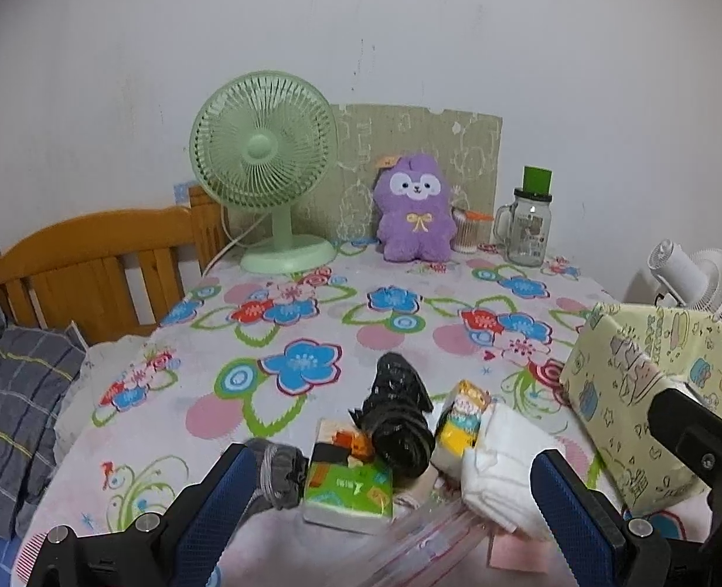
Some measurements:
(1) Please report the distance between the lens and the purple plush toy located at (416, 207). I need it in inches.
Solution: It's about 23.9 in away.
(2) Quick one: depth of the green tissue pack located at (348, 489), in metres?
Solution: Depth: 0.186 m.
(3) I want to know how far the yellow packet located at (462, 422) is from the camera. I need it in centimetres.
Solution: Around 22.4 cm.
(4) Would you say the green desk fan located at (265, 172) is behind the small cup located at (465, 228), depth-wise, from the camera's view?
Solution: No
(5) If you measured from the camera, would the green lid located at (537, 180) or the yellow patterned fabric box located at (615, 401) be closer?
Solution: The yellow patterned fabric box sits closer.
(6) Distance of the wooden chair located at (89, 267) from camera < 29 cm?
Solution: No
